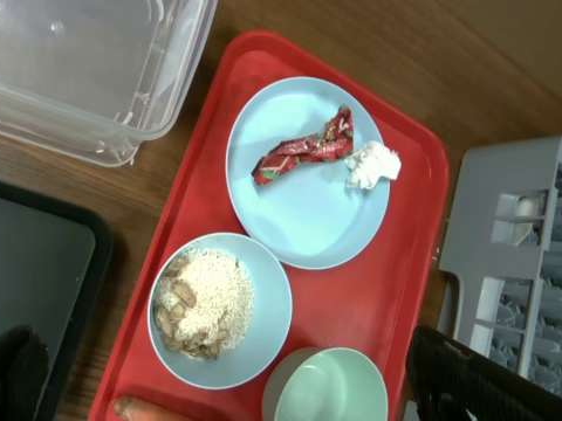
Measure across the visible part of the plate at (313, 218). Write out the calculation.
Real size ≈ 18.4 cm
Edge pixels: (290, 78), (322, 268)
Apparent size = √((322 - 290)² + (268 - 78)²) = 193 px
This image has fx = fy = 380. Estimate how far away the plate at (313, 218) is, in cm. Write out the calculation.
Distance from the camera = focal length · real size / apparent size = 380 · 18.4 / 193 = 36.2 cm
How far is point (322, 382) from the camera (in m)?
0.370
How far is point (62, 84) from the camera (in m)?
0.302
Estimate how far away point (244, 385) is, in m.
0.344
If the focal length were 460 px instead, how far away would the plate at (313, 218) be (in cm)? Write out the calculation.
Distance from the camera = focal length · real size / apparent size = 460 · 18.4 / 193 = 43.9 cm
